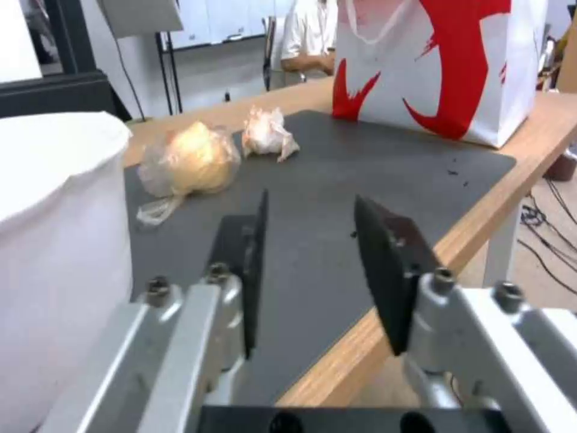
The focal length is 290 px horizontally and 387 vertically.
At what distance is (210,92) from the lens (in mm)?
3023

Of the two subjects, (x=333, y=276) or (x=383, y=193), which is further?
(x=383, y=193)

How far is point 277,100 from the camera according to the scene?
2.426 ft

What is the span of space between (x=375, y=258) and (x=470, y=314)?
41mm

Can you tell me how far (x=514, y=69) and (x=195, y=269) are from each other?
432 millimetres

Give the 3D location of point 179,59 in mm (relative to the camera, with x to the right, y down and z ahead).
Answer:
(-1034, -1119, 2734)

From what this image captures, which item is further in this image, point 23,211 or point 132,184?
point 132,184

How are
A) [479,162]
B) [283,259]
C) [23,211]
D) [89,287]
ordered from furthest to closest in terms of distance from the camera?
1. [479,162]
2. [283,259]
3. [89,287]
4. [23,211]

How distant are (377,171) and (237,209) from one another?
0.582ft

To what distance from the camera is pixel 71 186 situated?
5.20 inches

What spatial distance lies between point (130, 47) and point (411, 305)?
293.2cm

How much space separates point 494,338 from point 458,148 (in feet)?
1.322

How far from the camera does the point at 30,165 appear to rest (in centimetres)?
24.2

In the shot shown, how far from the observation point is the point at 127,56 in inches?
96.00

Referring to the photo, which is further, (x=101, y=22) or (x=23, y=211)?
(x=101, y=22)

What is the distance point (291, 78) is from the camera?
2171mm

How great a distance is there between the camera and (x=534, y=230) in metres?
1.648

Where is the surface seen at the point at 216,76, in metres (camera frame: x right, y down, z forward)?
(-0.751, -1.100, 3.017)

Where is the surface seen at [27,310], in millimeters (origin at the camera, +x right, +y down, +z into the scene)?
(-115, 30, 126)

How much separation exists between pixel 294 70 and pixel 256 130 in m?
1.807

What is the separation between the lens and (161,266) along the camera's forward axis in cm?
25.1

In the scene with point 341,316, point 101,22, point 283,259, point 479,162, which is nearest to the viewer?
point 341,316

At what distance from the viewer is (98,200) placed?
0.156 metres
